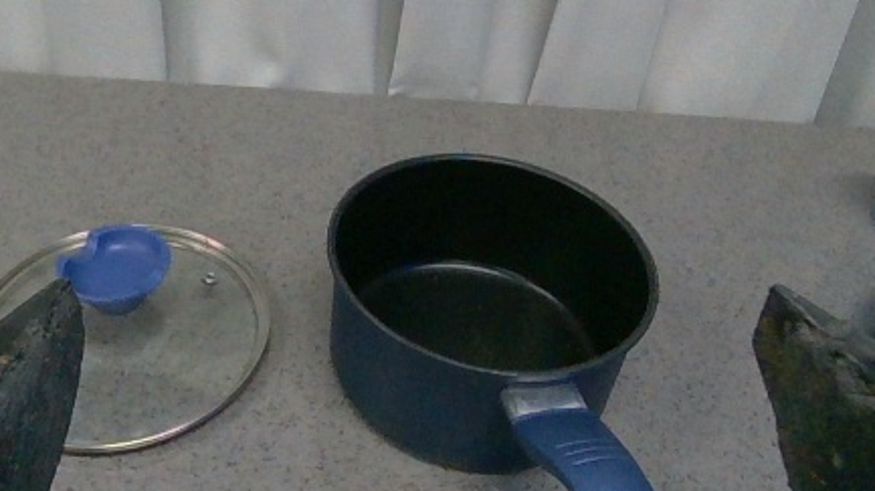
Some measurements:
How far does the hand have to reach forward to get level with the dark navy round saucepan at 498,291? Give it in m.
0.319 m.
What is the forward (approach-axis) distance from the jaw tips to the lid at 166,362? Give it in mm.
257 mm.
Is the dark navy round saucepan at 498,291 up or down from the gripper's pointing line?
Down.
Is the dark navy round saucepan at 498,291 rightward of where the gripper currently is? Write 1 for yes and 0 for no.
1
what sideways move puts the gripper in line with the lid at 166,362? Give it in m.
Left by 0.105 m.
